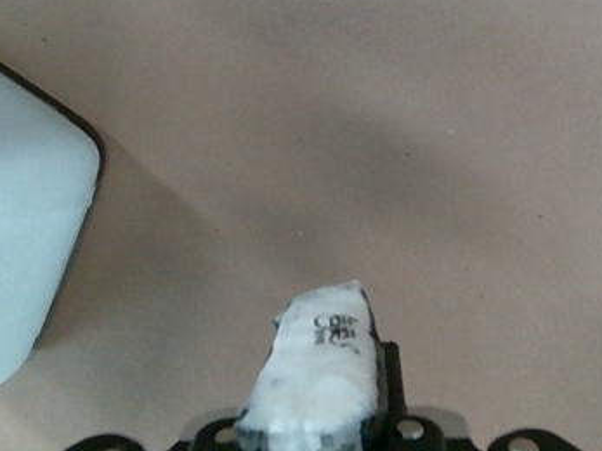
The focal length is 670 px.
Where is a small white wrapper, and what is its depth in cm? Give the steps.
Location: (314, 401)
Opposite edges: (243, 414), (379, 414)
Span in pixels = 379 - 243 = 136 px
True span ≈ 2.2 cm
Depth = focal length * true span / span in pixels = 670 * 2.2 / 136 = 10.8 cm
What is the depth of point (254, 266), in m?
0.287
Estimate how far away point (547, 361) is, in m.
0.250
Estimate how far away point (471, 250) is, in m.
0.254
